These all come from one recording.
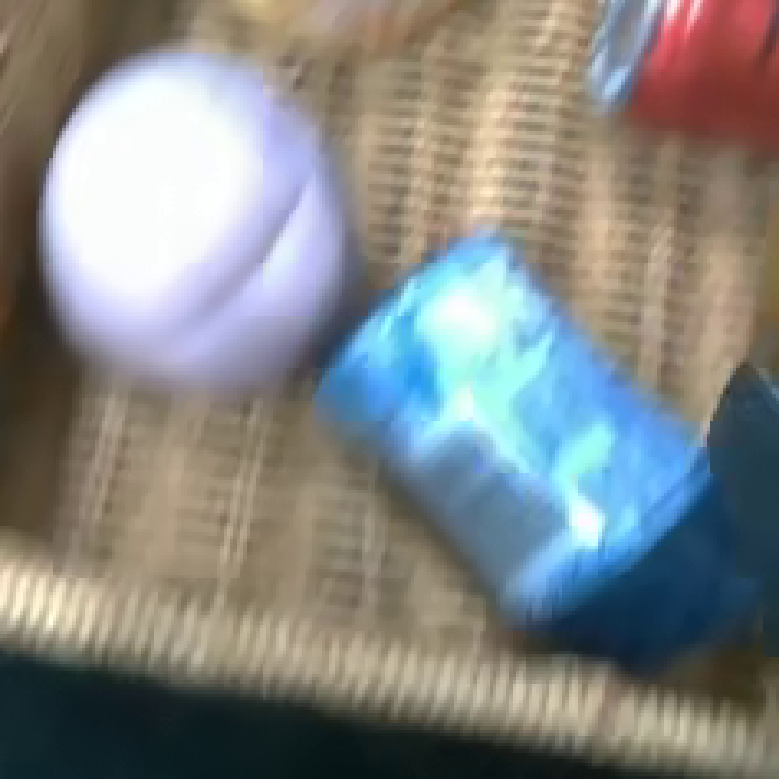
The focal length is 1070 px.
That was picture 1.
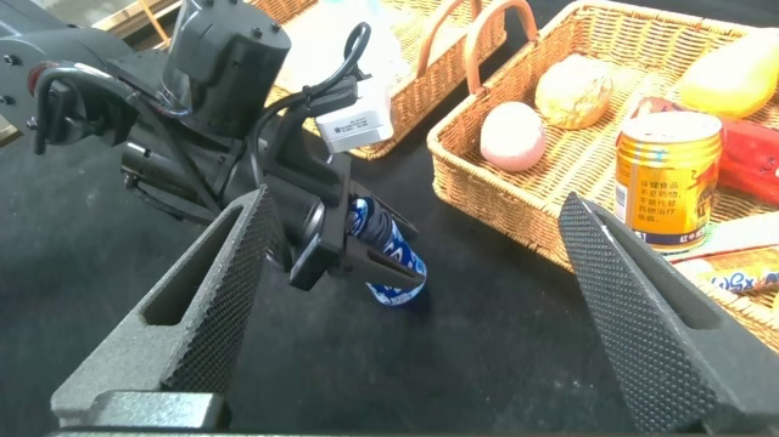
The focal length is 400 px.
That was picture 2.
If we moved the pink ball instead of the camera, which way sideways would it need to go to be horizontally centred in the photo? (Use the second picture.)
left

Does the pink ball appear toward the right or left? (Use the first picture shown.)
left

